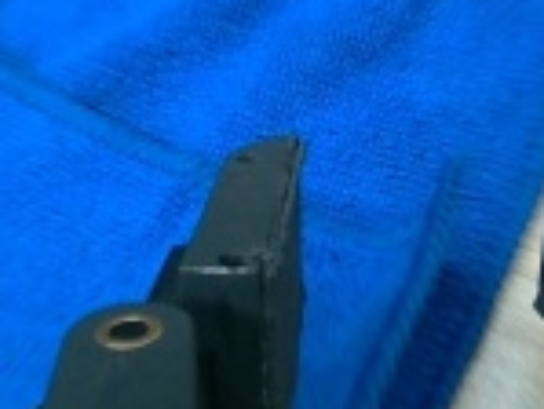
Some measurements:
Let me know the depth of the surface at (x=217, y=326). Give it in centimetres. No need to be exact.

Approx. 7 centimetres.

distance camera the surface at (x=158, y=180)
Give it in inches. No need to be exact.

Approx. 6 inches.

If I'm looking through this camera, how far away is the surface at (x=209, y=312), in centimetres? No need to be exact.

Approx. 7 centimetres.

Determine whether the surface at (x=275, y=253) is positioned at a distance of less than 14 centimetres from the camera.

Yes.

